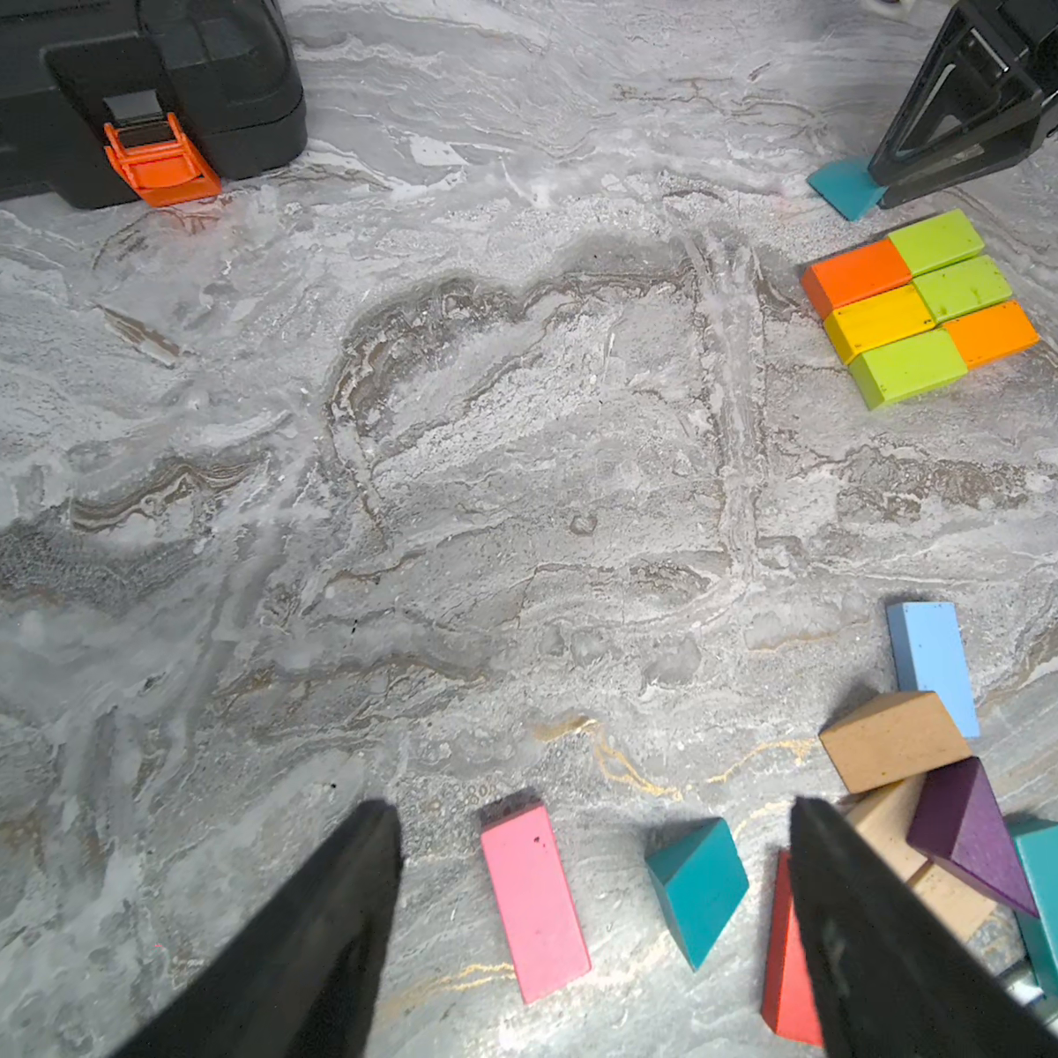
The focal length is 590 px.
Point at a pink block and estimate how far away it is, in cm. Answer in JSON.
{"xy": [518, 843], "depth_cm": 24.6}
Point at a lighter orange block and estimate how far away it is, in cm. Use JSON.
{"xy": [994, 332], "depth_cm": 35.1}
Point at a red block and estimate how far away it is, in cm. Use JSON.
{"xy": [789, 1001], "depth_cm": 24.3}
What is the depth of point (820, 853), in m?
0.088
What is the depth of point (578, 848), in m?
0.260
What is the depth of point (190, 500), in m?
0.282
